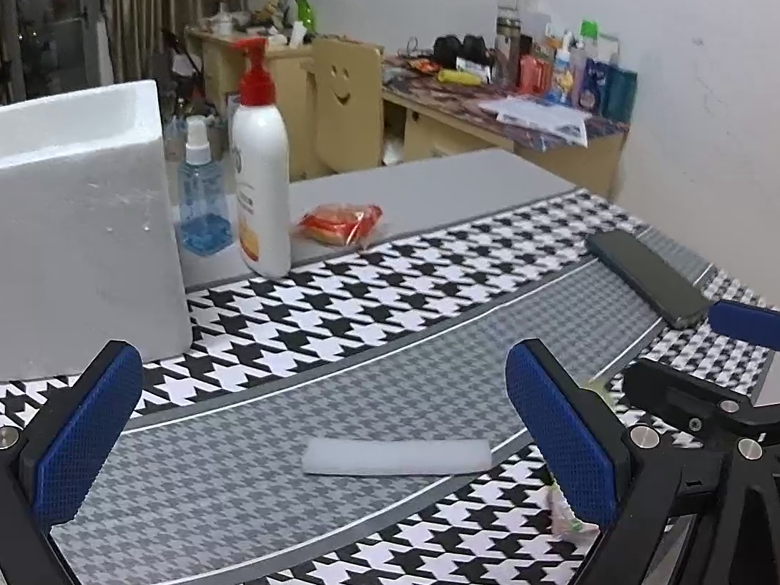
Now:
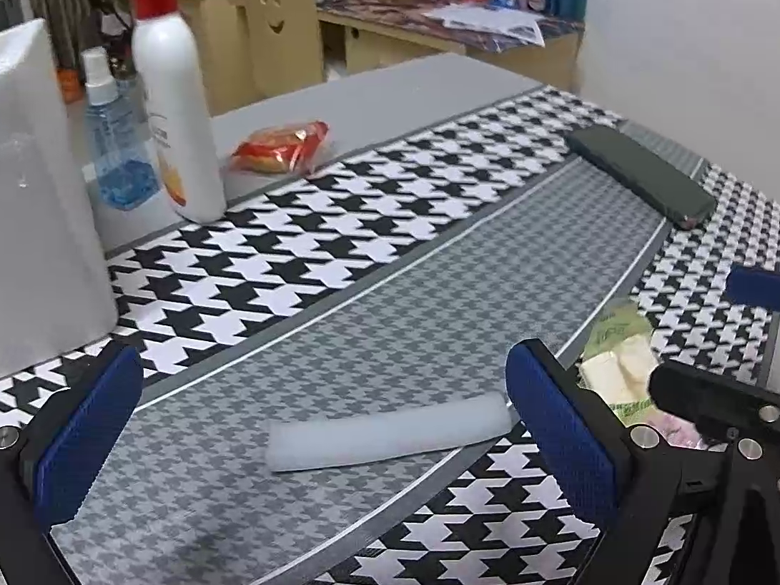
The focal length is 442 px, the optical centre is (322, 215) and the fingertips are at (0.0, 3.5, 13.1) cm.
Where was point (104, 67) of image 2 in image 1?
[203, 133]
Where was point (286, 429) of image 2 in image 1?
[319, 443]
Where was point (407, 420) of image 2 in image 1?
[412, 449]
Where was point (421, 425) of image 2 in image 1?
[422, 455]
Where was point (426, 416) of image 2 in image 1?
[427, 448]
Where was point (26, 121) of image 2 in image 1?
[158, 181]
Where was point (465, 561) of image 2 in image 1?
[440, 560]
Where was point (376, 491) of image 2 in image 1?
[381, 498]
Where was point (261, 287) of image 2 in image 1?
[312, 336]
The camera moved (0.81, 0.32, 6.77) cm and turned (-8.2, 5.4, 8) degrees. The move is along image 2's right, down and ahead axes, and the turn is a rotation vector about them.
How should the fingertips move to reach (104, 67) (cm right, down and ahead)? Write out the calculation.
Match in image 1: (203, 133)
Lens distortion: too large to triangulate
Depth ≈ 28.3 cm
Right of the camera ≈ -16.0 cm
Down from the camera ≈ -10.9 cm
Offset = (right, down, depth) - fingertips = (-16.0, -10.9, 28.3) - (0.0, 3.5, 13.1) = (-16.0, -14.4, 15.2) cm
If I closed now, would that point be between the fingertips? no
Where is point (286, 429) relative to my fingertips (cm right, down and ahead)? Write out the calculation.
Match in image 1: (319, 443)
Lens distortion: too large to triangulate
Depth ≈ 17.3 cm
Right of the camera ≈ -1.6 cm
Down from the camera ≈ 9.2 cm
Offset = (right, down, depth) - fingertips = (-1.6, 9.2, 17.3) - (0.0, 3.5, 13.1) = (-1.6, 5.7, 4.2) cm
If I closed now, would that point be between the fingertips? no
